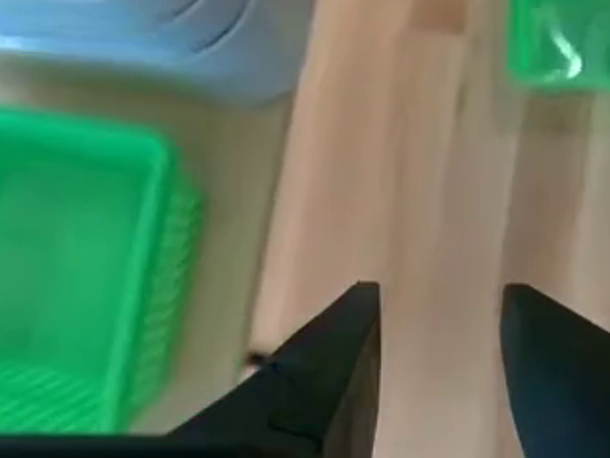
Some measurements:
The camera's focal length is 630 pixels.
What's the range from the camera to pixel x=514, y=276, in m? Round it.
about 0.38 metres
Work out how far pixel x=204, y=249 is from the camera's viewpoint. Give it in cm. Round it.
about 27 centimetres
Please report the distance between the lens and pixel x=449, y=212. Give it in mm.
about 393 millimetres
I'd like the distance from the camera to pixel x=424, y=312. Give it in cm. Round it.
about 39 centimetres
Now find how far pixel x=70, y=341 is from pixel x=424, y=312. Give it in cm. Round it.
about 21 centimetres
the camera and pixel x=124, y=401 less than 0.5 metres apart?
yes
